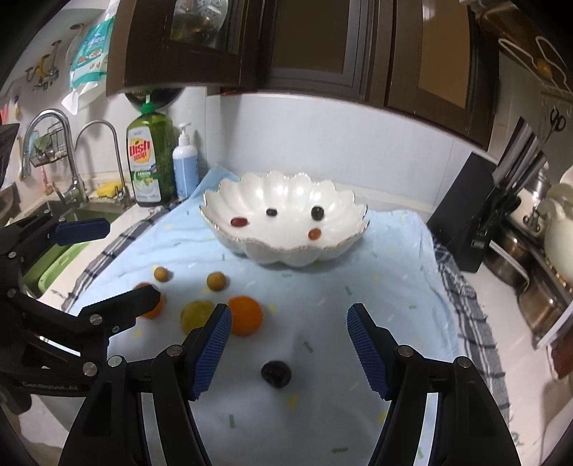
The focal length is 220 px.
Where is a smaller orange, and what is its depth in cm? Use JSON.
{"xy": [245, 309], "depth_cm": 22.4}
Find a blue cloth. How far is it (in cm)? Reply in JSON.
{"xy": [327, 418], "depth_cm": 15.9}
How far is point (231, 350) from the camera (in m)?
0.213
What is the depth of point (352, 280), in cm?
31.7
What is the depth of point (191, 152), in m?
0.428
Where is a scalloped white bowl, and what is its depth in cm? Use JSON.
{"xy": [279, 238], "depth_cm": 38.0}
